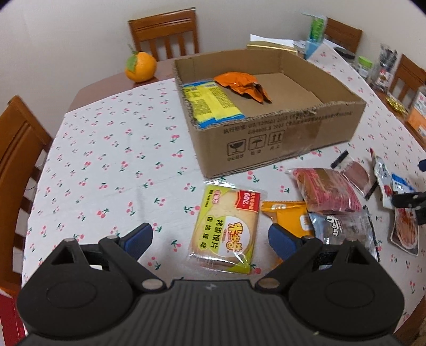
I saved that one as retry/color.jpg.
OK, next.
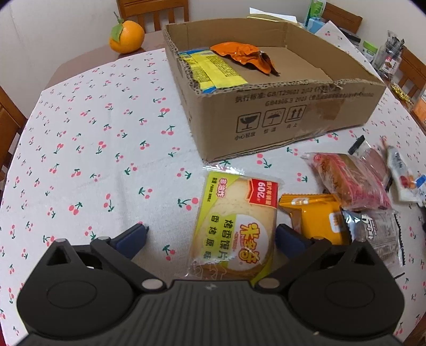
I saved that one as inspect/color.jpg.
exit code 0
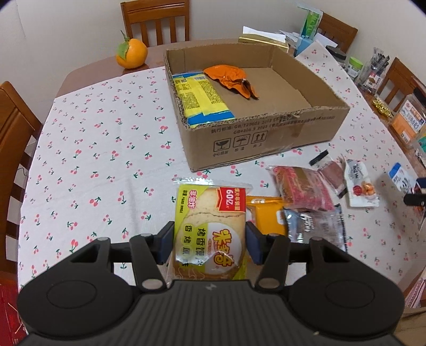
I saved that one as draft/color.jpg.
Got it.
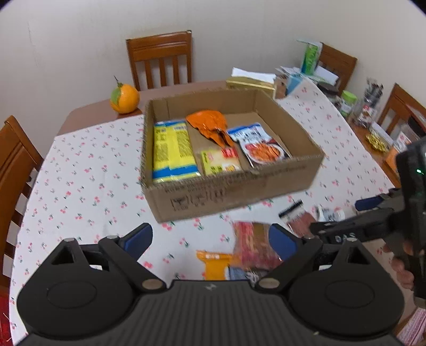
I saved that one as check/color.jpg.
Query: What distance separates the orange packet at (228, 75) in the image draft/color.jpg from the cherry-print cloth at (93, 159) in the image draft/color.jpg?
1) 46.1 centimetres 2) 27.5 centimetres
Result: 2
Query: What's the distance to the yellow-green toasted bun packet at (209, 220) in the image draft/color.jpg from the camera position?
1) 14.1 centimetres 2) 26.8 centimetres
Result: 1
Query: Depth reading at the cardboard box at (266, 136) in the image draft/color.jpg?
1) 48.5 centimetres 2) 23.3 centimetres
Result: 2
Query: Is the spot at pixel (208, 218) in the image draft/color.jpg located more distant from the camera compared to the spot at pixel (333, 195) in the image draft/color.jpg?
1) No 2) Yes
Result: 1
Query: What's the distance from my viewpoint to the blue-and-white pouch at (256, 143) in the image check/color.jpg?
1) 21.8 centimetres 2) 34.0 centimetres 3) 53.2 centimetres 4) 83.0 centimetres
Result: 2
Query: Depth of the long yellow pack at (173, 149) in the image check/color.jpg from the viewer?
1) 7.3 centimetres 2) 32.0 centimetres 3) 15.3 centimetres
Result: 2
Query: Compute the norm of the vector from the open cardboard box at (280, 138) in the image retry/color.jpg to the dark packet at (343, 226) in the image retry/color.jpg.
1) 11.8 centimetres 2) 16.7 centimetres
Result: 1
